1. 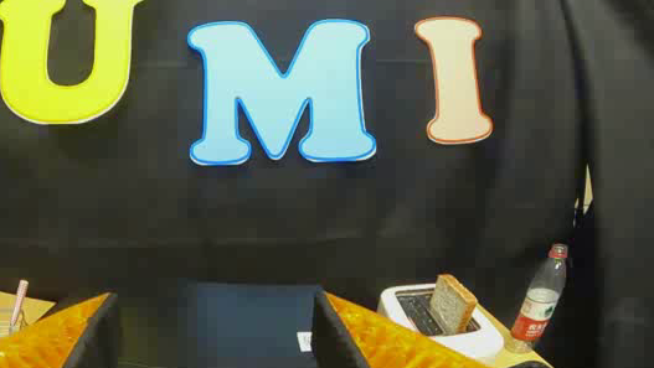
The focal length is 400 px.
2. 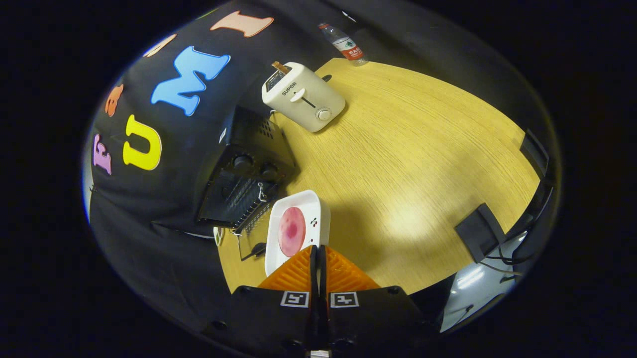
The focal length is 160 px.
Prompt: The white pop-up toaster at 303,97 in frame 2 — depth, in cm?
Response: 28.2

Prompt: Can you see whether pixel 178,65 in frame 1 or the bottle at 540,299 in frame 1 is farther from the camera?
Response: pixel 178,65 in frame 1

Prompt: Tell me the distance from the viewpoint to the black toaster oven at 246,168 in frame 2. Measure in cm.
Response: 29.3

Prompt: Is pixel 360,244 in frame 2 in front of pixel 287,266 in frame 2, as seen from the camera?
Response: No.

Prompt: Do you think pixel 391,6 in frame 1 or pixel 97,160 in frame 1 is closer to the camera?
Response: pixel 97,160 in frame 1

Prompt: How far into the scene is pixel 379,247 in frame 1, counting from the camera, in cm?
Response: 83.3

